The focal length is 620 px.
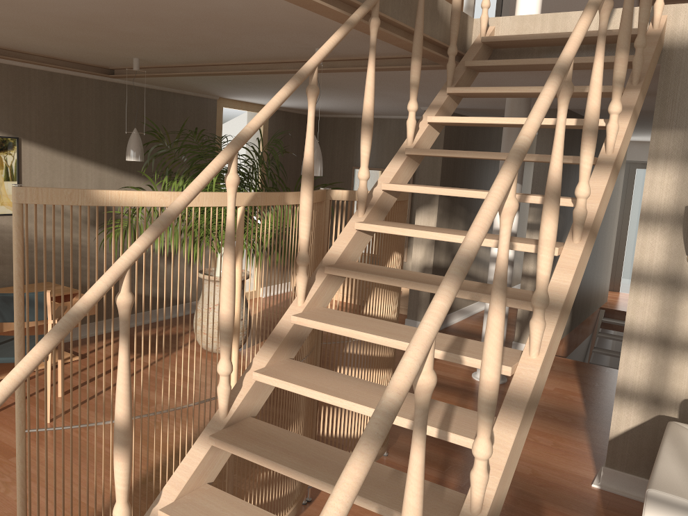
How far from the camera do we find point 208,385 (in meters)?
4.77

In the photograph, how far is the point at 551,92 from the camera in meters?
1.68

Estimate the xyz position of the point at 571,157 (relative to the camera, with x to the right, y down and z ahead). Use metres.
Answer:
(0.94, -0.42, 2.55)

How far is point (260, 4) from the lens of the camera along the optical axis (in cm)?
287

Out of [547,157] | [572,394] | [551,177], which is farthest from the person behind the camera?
[572,394]

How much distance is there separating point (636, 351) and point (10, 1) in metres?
3.82

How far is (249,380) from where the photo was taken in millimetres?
2242

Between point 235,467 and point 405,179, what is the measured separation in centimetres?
192

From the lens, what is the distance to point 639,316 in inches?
135

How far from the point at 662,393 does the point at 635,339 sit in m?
0.32

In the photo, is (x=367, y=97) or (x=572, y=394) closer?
(x=367, y=97)

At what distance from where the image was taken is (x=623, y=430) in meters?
3.54

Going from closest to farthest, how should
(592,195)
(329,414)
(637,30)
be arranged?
(592,195), (637,30), (329,414)

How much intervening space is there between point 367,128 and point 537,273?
1088 millimetres

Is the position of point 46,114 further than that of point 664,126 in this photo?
Yes

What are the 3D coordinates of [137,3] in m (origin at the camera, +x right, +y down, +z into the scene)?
(-1.01, -1.24, 3.00)

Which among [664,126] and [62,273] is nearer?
[62,273]

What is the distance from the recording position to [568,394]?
201 inches

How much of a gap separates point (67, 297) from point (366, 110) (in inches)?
141

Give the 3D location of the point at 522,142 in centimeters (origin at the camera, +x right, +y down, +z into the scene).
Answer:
(45, -29, 155)

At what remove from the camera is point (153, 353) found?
215 inches

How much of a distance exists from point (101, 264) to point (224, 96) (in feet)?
7.31

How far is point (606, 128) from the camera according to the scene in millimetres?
2559
